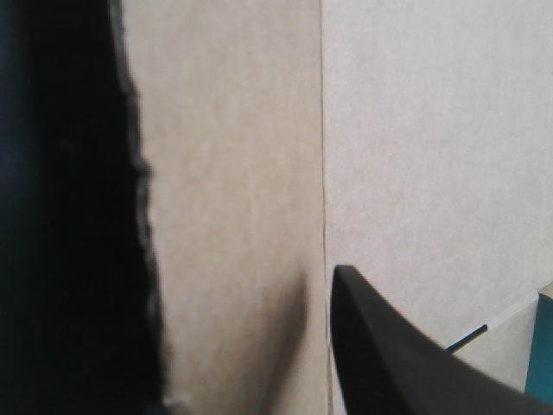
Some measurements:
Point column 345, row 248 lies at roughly 0.173 m from the camera.
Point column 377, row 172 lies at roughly 0.179 m from the camera.
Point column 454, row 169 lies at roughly 0.212 m from the camera.
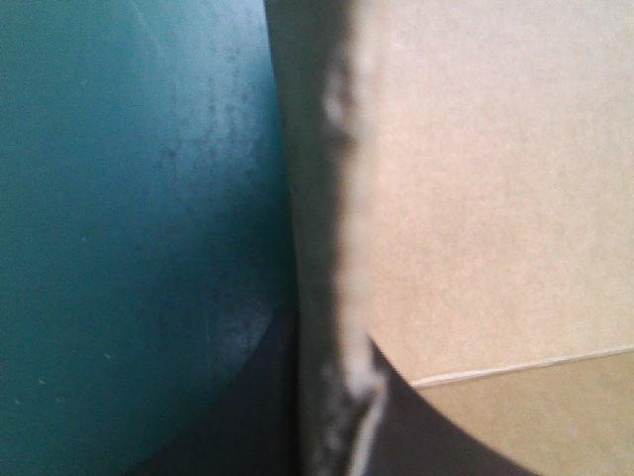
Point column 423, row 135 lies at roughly 0.219 m from the camera.
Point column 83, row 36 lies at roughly 0.218 m from the camera.
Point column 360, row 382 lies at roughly 0.082 m from the camera.
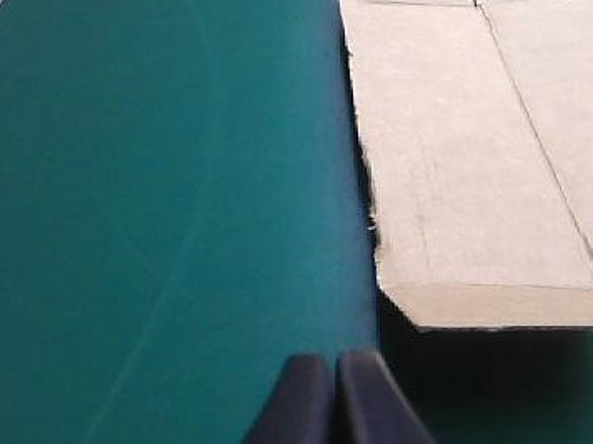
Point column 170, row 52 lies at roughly 0.566 m from the camera.
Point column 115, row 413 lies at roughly 0.338 m from the camera.
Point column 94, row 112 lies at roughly 0.518 m from the camera.
